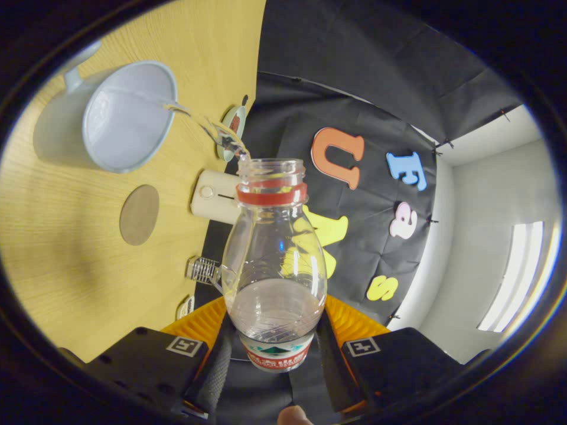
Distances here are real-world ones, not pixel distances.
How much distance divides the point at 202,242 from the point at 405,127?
5.117 ft

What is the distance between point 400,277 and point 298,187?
1.512 metres

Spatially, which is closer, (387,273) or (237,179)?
(237,179)

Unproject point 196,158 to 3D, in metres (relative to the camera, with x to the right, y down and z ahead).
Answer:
(-0.199, -0.147, 0.404)

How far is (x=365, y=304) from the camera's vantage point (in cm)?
110.1

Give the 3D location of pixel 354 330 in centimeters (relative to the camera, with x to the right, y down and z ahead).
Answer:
(3.9, 7.2, 8.1)

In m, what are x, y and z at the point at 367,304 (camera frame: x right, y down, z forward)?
(0.592, 0.723, 1.107)

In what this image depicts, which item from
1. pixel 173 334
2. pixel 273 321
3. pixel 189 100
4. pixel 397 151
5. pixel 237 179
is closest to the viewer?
pixel 173 334

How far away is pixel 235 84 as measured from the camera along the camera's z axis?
0.440 metres

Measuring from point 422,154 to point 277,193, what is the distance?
5.640 ft

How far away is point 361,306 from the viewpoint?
108.7 centimetres

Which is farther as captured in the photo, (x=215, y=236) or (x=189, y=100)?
(x=215, y=236)

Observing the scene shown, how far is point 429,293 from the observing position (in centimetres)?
165.7

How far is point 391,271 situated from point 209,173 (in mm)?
1312

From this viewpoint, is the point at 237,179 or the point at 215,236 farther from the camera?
the point at 215,236

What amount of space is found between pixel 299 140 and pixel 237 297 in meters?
0.910

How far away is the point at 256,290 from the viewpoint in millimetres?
87

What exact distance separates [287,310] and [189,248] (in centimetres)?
49.5

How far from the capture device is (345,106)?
939mm

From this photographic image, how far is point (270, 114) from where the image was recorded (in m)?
0.824

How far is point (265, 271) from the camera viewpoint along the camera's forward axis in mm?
87

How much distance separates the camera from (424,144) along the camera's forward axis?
1.226 metres

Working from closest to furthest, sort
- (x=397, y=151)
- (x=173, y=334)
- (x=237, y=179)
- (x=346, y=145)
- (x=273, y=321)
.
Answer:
(x=173, y=334) → (x=273, y=321) → (x=237, y=179) → (x=346, y=145) → (x=397, y=151)
